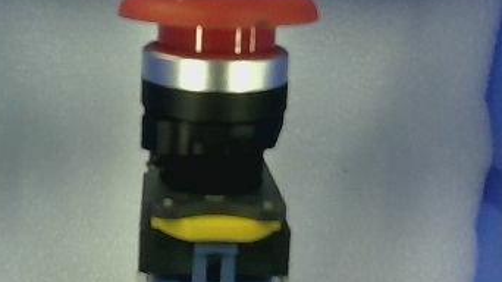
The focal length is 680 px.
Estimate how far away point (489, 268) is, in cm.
20.5
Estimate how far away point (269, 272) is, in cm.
13.5
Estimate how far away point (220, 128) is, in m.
0.129
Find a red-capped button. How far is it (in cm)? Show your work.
Location: (203, 19)
Endpoints: (147, 22), (314, 22)
Size in the image = 314 - 147 = 167 px
Real size ≈ 3.3 cm
Depth = focal length × real size / size in the image = 680 × 3.3 / 167 = 13.4 cm
